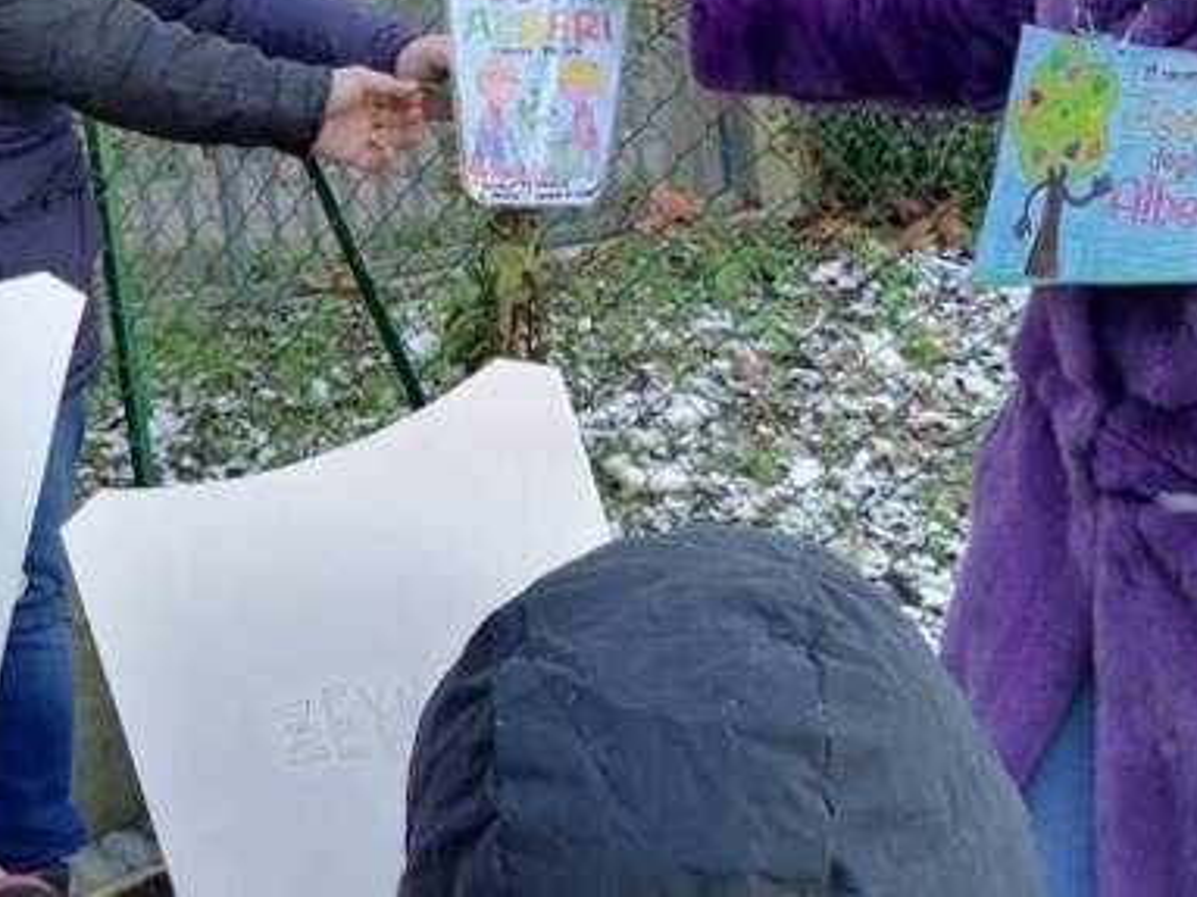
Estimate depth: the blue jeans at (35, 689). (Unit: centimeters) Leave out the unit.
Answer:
269
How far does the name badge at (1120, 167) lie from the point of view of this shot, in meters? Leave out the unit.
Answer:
2.26
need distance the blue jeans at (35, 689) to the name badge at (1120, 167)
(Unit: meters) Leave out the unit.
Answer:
1.10
